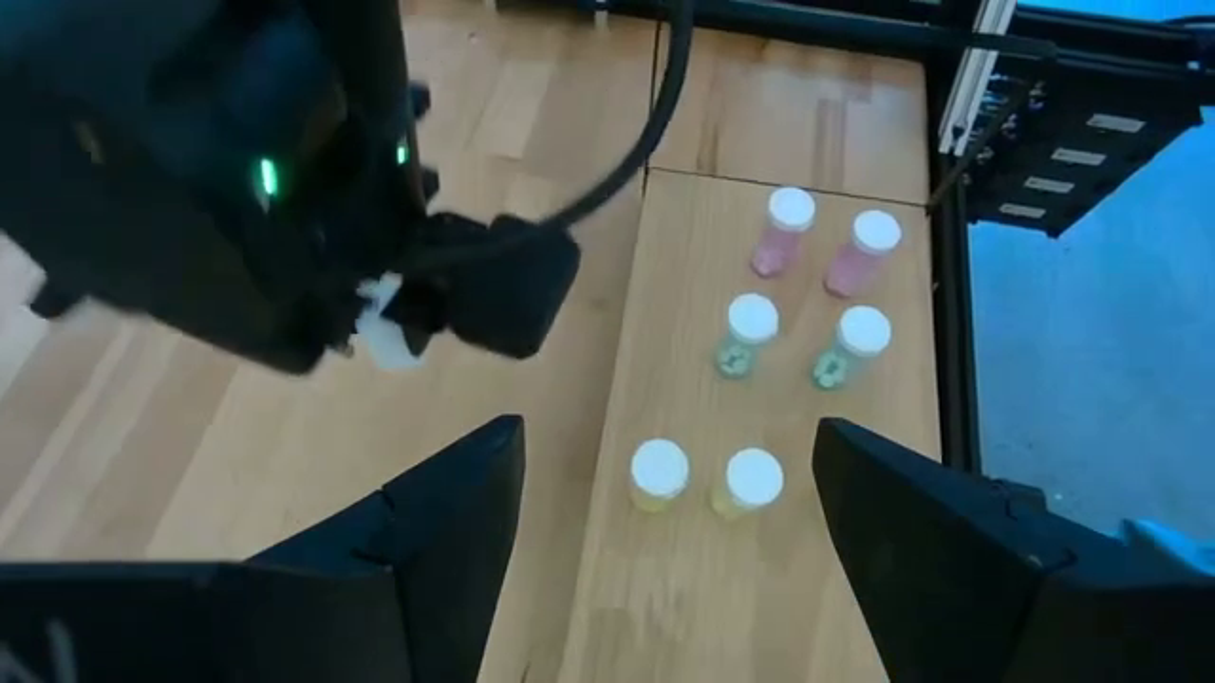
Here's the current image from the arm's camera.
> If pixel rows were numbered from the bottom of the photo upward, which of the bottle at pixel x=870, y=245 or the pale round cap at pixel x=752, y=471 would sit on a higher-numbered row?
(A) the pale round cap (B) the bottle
B
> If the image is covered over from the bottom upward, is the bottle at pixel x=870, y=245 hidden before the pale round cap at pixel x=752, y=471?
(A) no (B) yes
A
